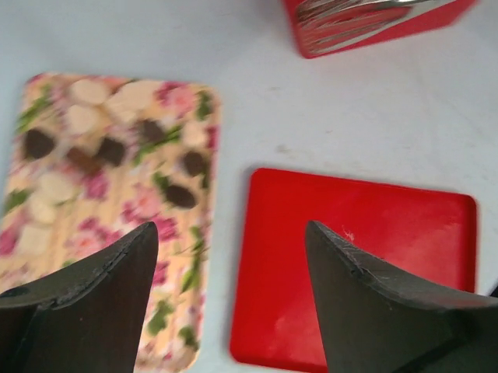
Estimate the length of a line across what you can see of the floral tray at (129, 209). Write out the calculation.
True size ~ 21.8 cm
Opposite edges: (1, 210), (209, 232)
Size in the image = sqrt((209 - 1)**2 + (232 - 210)**2) = 209 px
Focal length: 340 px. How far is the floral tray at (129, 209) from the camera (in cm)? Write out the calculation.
Depth = focal length * true size / size in the image = 340 * 21.8 / 209 = 35.5 cm
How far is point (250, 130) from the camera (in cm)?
37.2
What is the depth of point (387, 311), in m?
0.070
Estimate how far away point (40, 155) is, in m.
0.353
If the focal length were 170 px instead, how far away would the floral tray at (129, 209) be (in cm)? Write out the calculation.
Depth = focal length * true size / size in the image = 170 * 21.8 / 209 = 17.7 cm
